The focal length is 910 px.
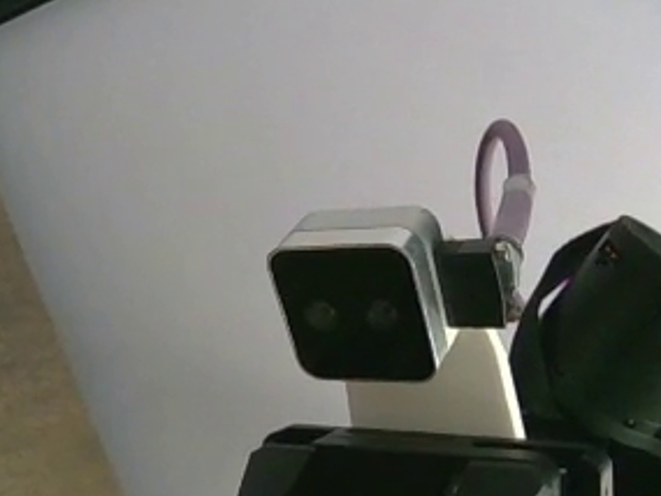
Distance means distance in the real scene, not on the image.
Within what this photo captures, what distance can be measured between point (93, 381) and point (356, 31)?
40.7 centimetres

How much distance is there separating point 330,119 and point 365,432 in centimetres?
61.6

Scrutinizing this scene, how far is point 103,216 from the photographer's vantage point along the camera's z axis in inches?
33.85

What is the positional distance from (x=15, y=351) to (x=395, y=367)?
1.792ft

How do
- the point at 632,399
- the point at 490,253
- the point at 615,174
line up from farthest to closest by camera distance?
the point at 615,174 > the point at 632,399 > the point at 490,253

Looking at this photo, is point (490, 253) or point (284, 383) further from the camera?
point (284, 383)

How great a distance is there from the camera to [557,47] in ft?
2.742

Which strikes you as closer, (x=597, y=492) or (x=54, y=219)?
(x=597, y=492)

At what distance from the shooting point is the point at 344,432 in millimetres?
261

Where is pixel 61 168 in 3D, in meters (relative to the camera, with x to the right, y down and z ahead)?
(-0.255, -0.075, 0.866)

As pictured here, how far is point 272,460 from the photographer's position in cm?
24.4

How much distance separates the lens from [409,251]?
22.1cm

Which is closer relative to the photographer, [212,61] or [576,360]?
[576,360]

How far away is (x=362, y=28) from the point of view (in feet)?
2.799

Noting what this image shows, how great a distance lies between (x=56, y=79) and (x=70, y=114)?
0.037 metres

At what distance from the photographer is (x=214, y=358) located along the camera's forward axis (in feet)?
2.766

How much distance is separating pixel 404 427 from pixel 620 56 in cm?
66.0

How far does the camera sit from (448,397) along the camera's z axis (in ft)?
0.824

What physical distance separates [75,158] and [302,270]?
68.1 centimetres

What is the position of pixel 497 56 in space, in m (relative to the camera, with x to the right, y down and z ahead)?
(0.154, -0.175, 0.840)

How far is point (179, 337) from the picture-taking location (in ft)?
2.776

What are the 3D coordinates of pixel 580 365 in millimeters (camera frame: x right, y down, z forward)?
(82, 39, 296)

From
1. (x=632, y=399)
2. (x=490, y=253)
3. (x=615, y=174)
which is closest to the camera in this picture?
(x=490, y=253)
